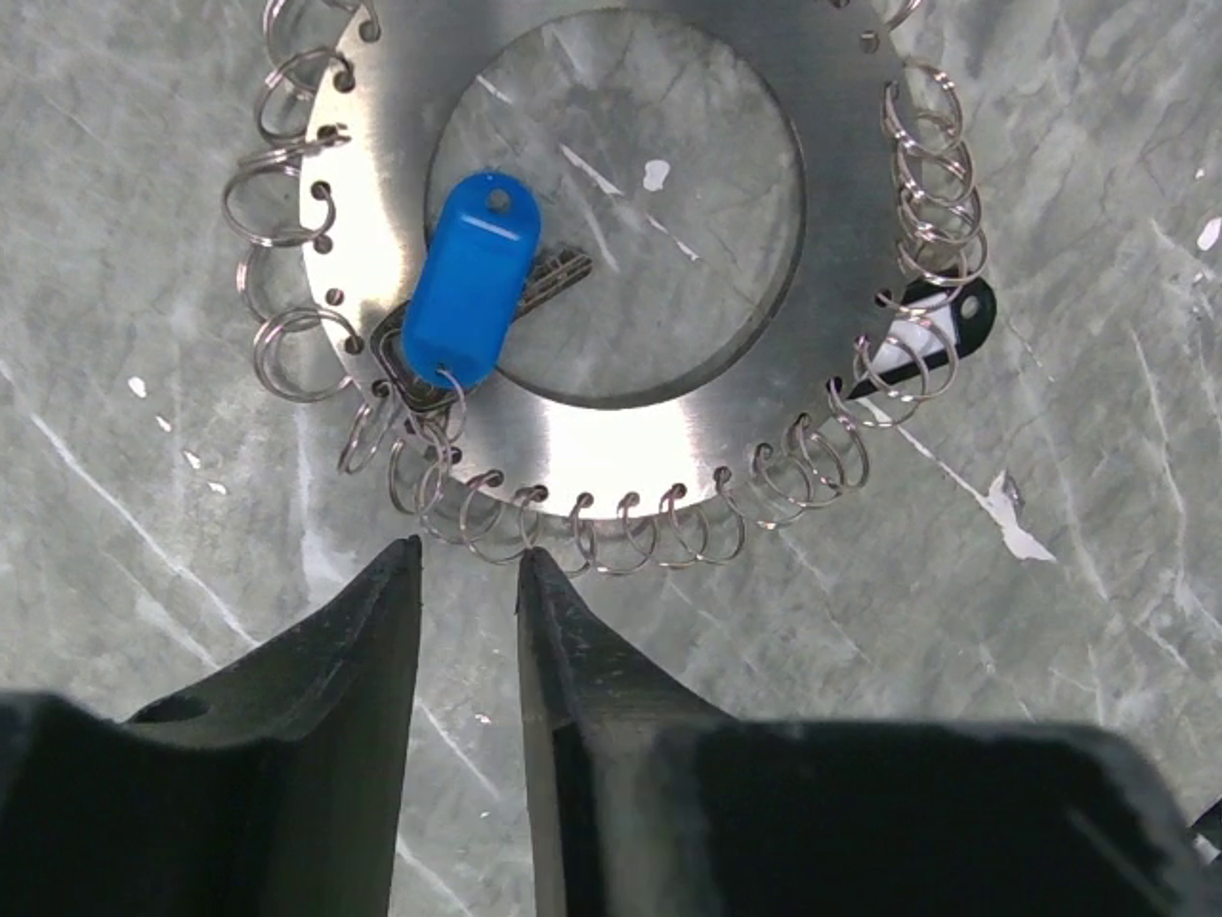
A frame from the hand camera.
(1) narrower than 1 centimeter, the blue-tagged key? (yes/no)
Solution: No.
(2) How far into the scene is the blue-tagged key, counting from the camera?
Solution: Roughly 17.9 centimeters.
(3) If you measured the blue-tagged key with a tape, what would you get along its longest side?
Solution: Roughly 4.8 centimeters.
